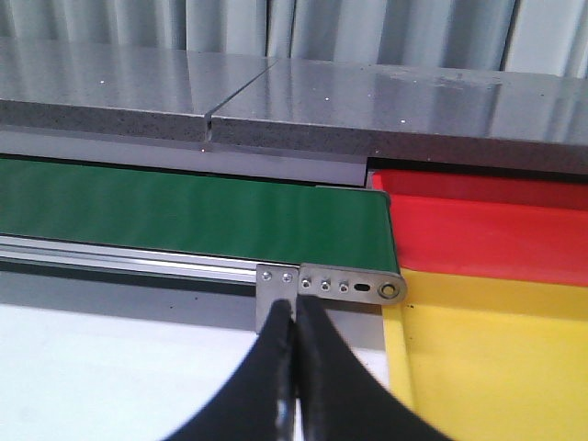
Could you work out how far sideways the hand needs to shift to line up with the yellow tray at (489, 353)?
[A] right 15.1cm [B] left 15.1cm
[A]
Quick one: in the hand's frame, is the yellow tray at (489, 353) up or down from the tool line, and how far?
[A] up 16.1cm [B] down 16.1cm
[B]
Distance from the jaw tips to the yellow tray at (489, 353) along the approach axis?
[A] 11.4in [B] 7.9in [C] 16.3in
[B]
